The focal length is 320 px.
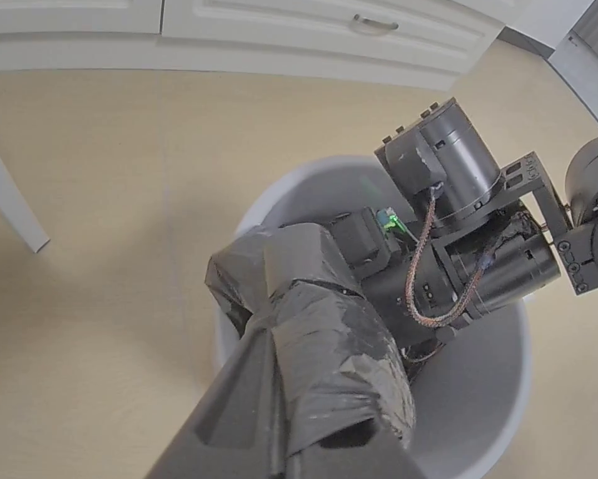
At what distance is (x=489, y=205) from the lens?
155 millimetres

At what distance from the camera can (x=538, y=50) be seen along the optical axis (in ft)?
5.135

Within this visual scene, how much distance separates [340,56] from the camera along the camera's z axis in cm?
60.3

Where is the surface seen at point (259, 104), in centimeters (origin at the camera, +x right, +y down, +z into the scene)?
(-7.3, -24.4, 55.7)

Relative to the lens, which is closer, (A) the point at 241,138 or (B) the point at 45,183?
(B) the point at 45,183

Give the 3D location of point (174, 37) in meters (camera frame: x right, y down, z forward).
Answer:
(-0.212, -0.328, 0.448)

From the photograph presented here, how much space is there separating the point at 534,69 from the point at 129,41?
77.12 inches

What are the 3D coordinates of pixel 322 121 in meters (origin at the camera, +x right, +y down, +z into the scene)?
(0.047, -0.225, 0.598)

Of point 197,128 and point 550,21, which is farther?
point 550,21

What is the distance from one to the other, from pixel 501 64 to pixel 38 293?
1715mm

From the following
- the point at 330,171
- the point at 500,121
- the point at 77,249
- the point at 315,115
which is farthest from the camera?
the point at 500,121

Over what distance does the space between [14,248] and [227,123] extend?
372mm

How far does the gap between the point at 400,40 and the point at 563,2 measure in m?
1.690

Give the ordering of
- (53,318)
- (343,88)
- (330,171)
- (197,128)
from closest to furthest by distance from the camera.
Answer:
(330,171), (53,318), (197,128), (343,88)

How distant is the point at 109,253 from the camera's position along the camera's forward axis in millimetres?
370

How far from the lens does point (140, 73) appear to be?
488 millimetres

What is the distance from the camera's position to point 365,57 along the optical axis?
62.5 centimetres

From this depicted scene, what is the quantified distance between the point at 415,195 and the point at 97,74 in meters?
0.566

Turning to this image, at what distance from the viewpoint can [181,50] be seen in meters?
0.480

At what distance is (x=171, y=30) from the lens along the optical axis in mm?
428

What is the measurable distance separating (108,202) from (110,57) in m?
0.275

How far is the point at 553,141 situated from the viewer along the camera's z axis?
39.43 inches

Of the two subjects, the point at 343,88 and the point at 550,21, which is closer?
the point at 343,88
